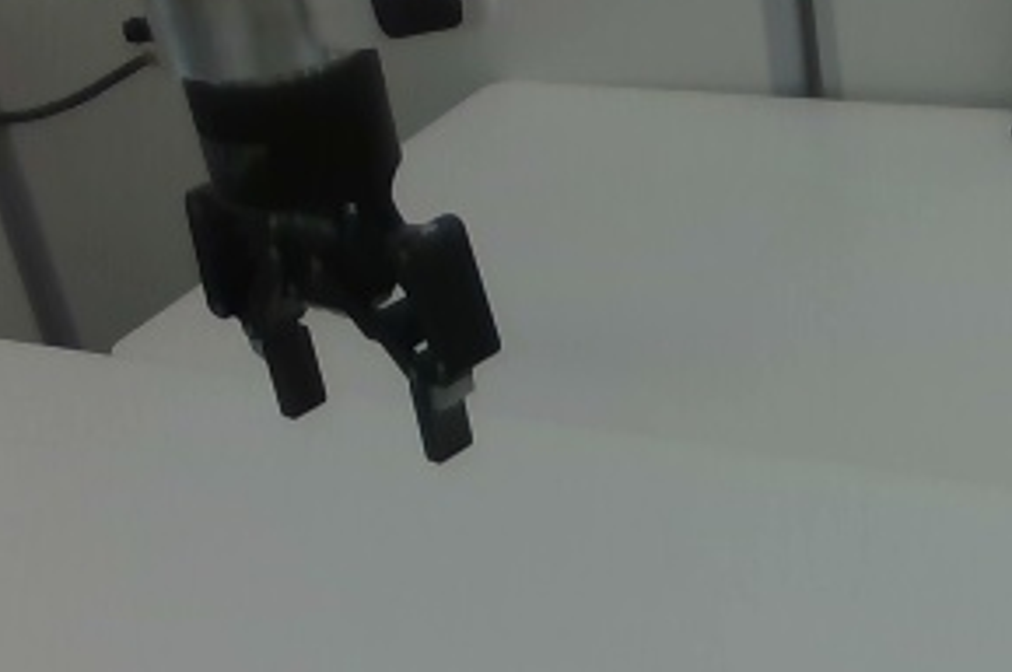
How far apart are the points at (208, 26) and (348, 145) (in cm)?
6.9
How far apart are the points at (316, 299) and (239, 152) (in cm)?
7.9
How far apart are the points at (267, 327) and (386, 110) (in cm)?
12.1
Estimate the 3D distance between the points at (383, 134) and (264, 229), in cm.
7.4
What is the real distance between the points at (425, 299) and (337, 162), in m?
0.061
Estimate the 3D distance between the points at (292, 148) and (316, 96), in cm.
2.2
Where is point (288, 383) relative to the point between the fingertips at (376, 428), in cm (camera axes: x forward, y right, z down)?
1.3, -4.0, -2.1
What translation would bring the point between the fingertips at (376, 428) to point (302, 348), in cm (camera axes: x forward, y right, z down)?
1.5, -3.4, -3.6
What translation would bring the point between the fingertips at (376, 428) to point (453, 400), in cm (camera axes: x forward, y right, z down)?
-4.7, 3.9, -0.8
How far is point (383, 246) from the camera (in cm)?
83.3
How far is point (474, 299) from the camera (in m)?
0.834
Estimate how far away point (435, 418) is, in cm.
86.4
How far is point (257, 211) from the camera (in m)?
0.819
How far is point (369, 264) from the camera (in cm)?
83.4
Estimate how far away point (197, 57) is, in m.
0.782
